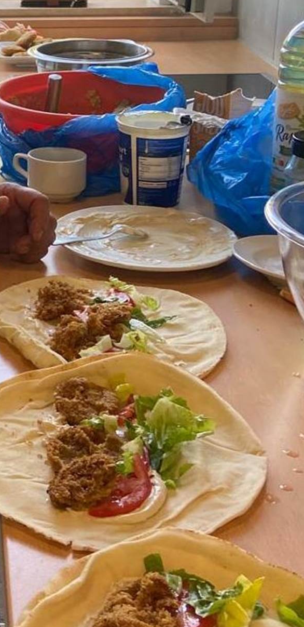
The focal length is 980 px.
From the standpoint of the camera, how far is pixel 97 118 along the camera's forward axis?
1653mm

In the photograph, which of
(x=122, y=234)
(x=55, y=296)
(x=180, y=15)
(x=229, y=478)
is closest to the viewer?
(x=229, y=478)

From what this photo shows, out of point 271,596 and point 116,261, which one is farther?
point 116,261

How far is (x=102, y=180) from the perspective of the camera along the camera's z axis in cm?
168

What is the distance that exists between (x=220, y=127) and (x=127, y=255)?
0.39 m

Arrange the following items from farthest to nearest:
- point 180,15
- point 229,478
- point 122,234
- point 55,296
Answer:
point 180,15, point 122,234, point 55,296, point 229,478

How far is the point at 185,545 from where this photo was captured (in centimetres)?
82

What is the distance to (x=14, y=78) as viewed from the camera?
186 centimetres

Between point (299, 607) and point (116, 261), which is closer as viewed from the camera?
point (299, 607)

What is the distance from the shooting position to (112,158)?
1681 millimetres

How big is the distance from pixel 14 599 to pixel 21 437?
0.26 meters

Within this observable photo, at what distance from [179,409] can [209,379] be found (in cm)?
13

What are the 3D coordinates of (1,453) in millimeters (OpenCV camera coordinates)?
(-151, 140, 976)

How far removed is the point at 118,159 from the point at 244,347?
1.91ft

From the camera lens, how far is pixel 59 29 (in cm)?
257

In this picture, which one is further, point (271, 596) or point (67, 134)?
point (67, 134)

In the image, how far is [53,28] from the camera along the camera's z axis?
2.57 m

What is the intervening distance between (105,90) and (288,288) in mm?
782

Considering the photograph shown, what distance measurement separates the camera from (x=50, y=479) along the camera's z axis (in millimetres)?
934

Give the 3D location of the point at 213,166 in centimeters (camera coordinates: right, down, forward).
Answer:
(10, -23, 155)

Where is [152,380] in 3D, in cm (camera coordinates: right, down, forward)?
(0, 8, 109)

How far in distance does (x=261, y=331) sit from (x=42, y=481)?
43 centimetres

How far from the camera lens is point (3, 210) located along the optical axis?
4.52ft
